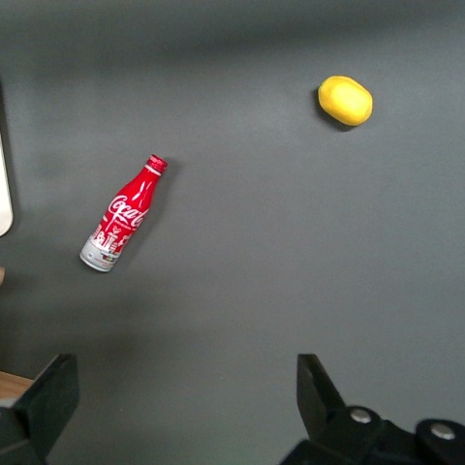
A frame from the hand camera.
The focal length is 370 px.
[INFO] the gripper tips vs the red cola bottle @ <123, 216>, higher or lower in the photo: Lower
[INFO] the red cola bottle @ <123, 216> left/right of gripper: Left
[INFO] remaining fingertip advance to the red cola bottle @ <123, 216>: 38 cm
